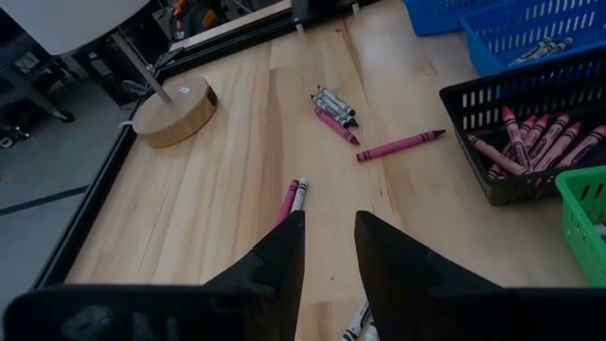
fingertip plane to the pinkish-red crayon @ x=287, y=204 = 19cm
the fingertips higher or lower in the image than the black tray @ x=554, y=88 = lower
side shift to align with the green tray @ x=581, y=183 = right 16cm
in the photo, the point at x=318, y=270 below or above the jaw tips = below
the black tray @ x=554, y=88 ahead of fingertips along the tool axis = 18cm
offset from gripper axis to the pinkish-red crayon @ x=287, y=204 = left 3cm, then down 8cm
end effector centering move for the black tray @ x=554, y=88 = right 21cm, then up 3cm
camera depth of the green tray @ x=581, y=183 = 19cm
